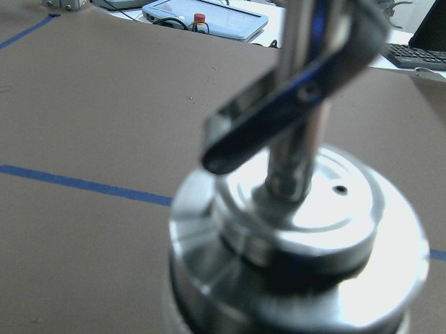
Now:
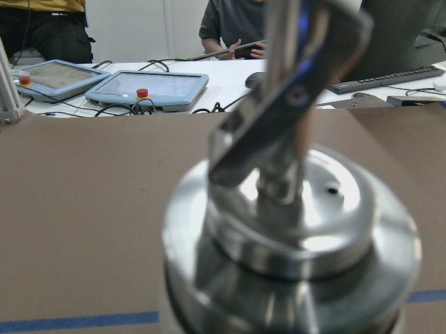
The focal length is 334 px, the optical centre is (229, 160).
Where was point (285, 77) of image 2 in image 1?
on the gripper
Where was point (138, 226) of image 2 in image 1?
[180, 127]
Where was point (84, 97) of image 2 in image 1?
[140, 11]
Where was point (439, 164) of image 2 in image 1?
out of view
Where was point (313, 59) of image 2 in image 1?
on the gripper
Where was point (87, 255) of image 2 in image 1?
[128, 138]
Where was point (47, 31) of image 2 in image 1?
out of view
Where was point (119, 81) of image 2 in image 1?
[178, 2]
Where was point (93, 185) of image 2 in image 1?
[142, 83]
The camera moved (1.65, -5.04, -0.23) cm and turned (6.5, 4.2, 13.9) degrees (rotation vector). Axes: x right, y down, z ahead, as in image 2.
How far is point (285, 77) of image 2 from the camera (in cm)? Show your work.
In image 1: it moves with the camera, so can't triangulate
Estimated depth ≈ 10.9 cm
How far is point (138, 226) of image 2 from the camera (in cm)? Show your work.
In image 1: (180, 127)
Lens distortion: small
Without the rotation = (180, 127) rotated by (-6.5, -4.2, -13.9) degrees = (153, 180)
Parallax in y = 180 − 226 = -46 px
Pixels from centre = 180 − 160 = 20 px
Depth = (focal length × move down − pixels from centre × move ahead) / parallax = (334 × (-5.04) − 20 × (-0.23)) / (-46) = (-1683.36 − (-4.6)) / (-46) = -1678.76 / (-46) = 36.5 cm
